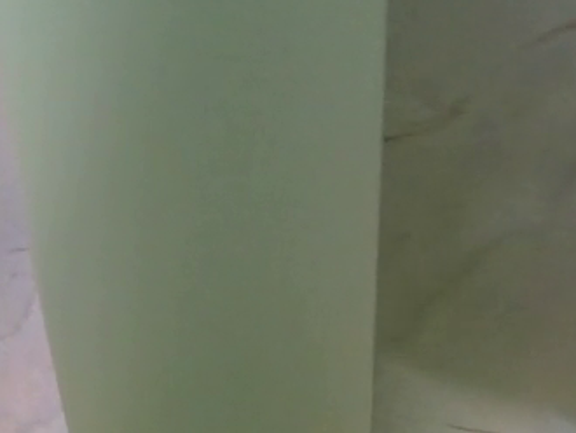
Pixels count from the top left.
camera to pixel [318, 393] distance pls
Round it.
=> 7 centimetres
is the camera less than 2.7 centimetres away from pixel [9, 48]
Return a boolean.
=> false
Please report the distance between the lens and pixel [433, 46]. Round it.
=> 9 centimetres
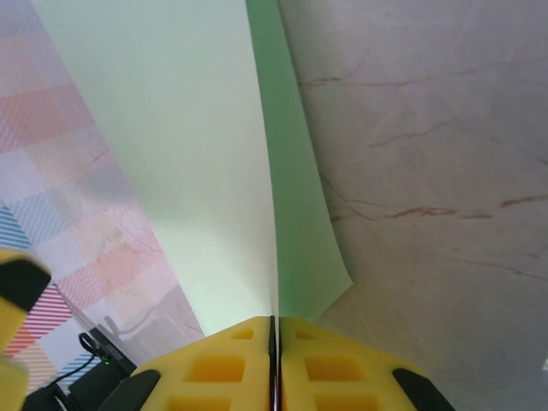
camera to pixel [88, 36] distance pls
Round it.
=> 11 centimetres
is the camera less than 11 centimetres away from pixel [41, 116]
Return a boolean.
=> false
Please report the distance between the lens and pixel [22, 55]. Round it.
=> 16 centimetres
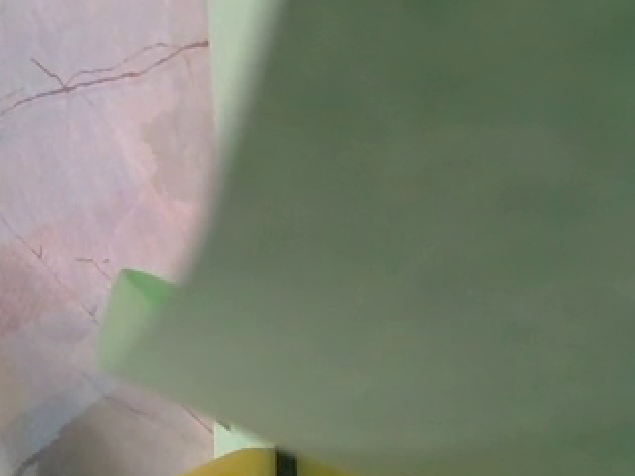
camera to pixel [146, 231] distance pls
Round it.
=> 10 centimetres
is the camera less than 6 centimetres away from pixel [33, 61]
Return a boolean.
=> false
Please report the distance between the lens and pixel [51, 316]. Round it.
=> 14 centimetres
